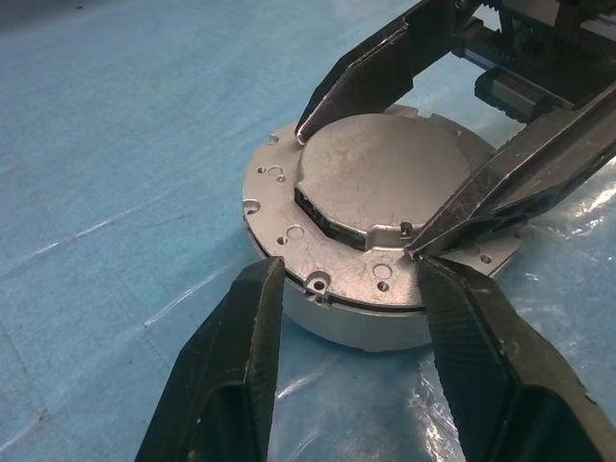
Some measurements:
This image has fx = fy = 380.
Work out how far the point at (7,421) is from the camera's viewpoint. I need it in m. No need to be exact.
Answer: I'd estimate 0.12 meters.
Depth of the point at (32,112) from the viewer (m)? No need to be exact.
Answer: It's about 0.23 meters away.
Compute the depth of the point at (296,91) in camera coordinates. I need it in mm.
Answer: About 231 millimeters from the camera.
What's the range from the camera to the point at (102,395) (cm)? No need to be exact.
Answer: It's about 12 centimeters away.
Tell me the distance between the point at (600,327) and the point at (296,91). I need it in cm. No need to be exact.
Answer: Looks like 19 centimeters.
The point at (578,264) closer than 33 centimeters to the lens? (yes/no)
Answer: Yes.
